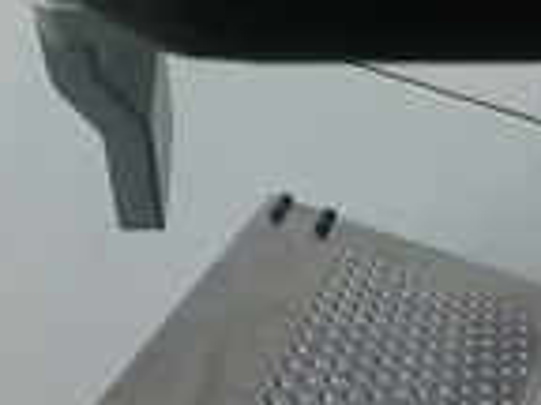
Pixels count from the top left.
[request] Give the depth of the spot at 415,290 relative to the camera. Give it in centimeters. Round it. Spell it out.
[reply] sixty-seven centimetres
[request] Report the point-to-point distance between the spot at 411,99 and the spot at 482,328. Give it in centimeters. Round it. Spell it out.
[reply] fifty-six centimetres
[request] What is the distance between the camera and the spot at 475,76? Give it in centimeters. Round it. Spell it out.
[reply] one hundred seventeen centimetres
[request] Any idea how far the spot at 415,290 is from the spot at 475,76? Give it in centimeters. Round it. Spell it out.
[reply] fifty-five centimetres
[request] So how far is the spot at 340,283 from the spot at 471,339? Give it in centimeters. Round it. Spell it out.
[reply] eight centimetres
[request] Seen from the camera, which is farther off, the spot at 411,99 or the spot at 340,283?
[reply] the spot at 411,99
